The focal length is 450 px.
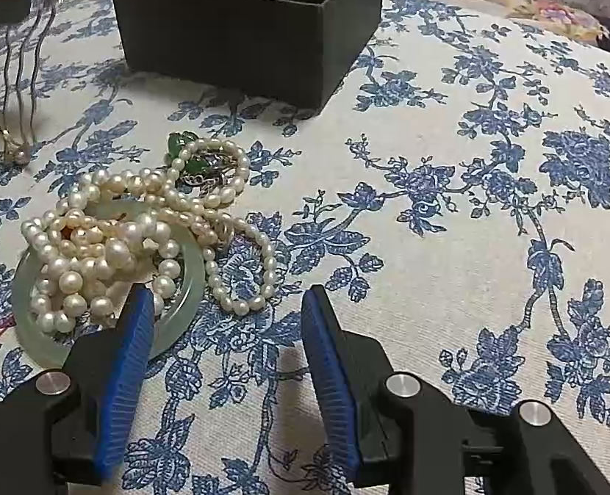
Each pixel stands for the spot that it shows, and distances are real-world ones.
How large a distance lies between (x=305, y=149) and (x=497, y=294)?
0.346 ft

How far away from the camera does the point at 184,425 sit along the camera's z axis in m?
0.123

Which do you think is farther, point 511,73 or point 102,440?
point 511,73

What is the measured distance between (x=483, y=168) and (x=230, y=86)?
138 millimetres

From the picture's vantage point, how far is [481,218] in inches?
7.05

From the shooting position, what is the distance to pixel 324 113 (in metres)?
0.221

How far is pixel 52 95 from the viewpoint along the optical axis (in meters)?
0.231

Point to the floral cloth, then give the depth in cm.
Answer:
(488,206), 18.3 cm

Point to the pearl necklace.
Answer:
(120, 242)

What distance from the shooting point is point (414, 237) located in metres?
0.172

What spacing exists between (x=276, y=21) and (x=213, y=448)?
176 millimetres

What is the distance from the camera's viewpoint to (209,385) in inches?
5.18

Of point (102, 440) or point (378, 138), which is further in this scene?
point (378, 138)

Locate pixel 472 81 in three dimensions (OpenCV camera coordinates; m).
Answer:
(0.105, -0.096, 0.249)

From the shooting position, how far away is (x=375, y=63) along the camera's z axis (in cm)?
25.7

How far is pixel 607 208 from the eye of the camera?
0.185 metres

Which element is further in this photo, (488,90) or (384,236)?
(488,90)

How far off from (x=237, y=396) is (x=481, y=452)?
0.078 meters

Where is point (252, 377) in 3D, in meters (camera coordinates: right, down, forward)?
(-0.015, 0.040, 0.134)
